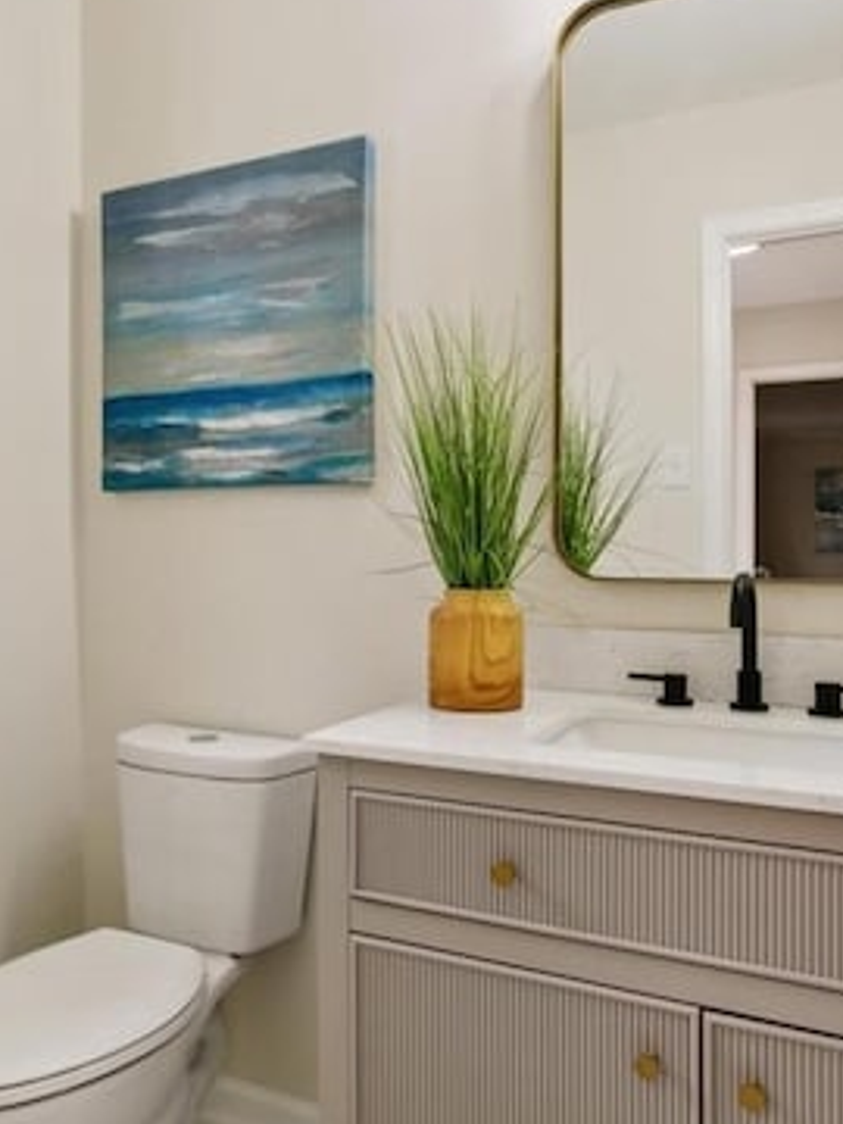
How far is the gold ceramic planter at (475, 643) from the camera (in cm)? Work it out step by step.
Edge pixels: (475, 589), (475, 713)
True span ≈ 19.9 cm
Apparent span = 713 - 589 = 124 px
Focal length ≈ 1010 px
Depth = focal length * true span / apparent span = 1010 * 19.9 / 124 = 162.1 cm
